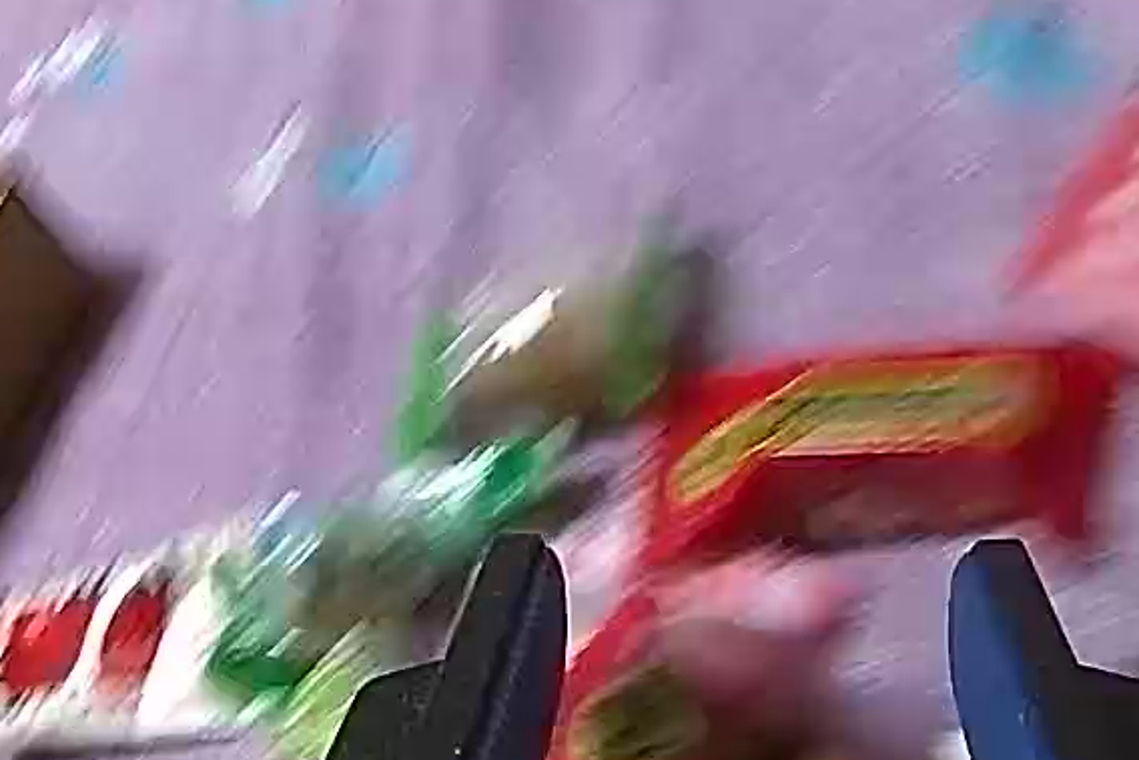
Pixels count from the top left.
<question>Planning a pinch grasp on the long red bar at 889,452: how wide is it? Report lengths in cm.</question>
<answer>2.6 centimeters</answer>
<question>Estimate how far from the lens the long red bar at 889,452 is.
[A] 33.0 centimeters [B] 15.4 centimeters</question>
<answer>[B] 15.4 centimeters</answer>
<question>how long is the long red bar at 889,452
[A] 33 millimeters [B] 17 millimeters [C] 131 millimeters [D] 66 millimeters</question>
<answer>[D] 66 millimeters</answer>
